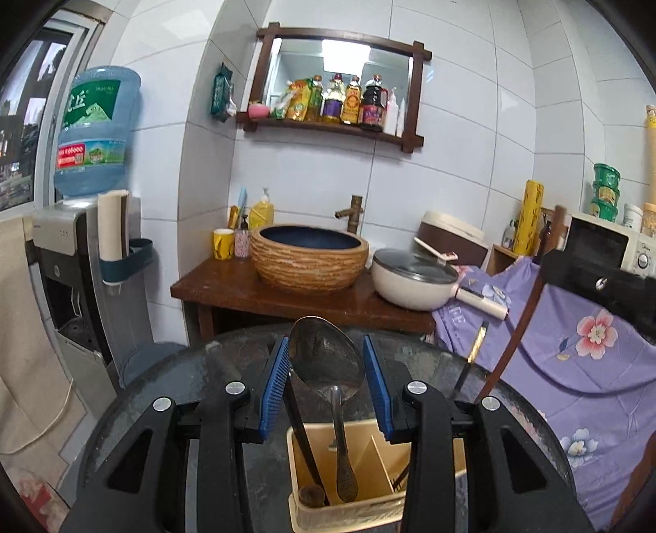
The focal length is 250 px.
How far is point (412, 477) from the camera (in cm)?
4.6
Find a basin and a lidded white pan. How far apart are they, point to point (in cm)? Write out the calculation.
Basin: pixel (310, 256), depth: about 64.8 cm
Lidded white pan: pixel (414, 281), depth: about 65.7 cm
Gap across the image: about 28.9 cm
Depth gap = 65.7 - 64.8 = 0.9 cm
Distance = sqrt(gap across the image^2 + depth gap^2) = sqrt(28.9^2 + 0.9^2) = 28.9 cm
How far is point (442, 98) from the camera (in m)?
0.84
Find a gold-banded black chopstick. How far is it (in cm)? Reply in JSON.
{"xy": [472, 357], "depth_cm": 18.8}
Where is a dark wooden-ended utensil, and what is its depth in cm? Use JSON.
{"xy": [306, 443], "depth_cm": 15.1}
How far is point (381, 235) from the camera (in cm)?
107.0
